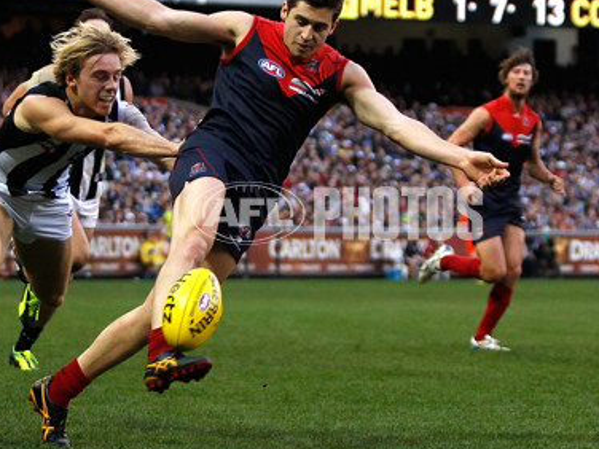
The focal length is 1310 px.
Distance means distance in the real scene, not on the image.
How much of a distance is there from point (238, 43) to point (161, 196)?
2514cm

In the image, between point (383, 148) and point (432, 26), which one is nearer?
point (383, 148)

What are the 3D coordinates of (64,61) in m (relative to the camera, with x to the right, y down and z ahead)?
(-1.21, -0.84, 6.78)

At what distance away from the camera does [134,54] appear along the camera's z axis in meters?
7.03

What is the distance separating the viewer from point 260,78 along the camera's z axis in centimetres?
658

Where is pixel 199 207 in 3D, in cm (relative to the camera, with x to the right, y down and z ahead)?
(-46, -8, 606)

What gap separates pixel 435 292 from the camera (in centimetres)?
2519

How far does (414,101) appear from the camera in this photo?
40.7 metres

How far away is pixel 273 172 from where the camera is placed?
6.63 m

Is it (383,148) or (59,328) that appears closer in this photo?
(59,328)

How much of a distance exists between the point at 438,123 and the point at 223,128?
3263 centimetres

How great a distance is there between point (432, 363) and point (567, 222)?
79.6ft

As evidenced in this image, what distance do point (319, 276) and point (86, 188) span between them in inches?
778

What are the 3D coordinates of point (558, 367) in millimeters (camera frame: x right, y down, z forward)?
(2131, 1174, 10747)

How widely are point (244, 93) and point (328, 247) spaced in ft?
78.4

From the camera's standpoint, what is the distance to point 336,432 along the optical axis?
6912 mm

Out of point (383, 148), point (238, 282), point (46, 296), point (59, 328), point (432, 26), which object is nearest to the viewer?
point (46, 296)

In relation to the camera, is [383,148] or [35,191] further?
[383,148]

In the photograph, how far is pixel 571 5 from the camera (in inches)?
1490

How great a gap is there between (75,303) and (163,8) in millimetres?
13112

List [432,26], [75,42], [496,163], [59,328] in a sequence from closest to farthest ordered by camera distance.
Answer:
[496,163] < [75,42] < [59,328] < [432,26]

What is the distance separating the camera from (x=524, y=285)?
2813 centimetres

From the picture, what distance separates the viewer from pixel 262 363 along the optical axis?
1075cm
